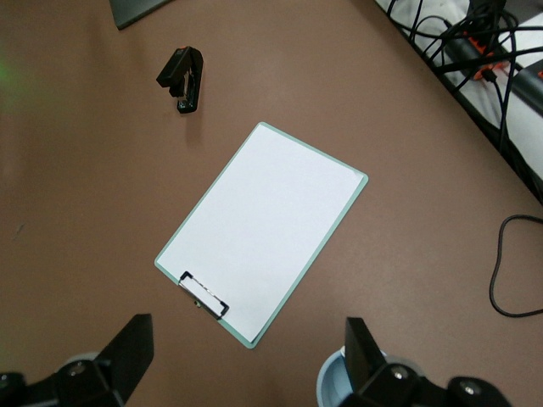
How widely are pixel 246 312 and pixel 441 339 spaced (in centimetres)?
25.9

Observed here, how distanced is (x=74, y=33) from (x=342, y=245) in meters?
0.878

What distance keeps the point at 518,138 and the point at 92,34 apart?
950mm

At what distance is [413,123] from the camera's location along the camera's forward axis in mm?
513

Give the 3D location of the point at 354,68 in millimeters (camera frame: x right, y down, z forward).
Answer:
(143, -242, 578)

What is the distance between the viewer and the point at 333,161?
52.5cm

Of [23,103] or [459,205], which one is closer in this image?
[459,205]

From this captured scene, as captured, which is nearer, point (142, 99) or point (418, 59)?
point (418, 59)

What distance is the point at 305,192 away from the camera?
0.520 meters

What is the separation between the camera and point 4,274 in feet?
2.058

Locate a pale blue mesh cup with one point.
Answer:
(335, 386)

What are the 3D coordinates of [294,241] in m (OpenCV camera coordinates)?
(0.032, 0.055, 0.496)

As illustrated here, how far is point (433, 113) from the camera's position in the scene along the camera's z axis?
0.510 m

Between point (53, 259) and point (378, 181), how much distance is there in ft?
1.960

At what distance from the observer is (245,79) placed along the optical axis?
63.5 cm

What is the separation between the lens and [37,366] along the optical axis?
540mm

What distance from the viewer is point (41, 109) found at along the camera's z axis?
30.41 inches

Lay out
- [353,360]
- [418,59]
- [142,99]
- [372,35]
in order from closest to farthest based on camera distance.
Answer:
1. [353,360]
2. [418,59]
3. [372,35]
4. [142,99]
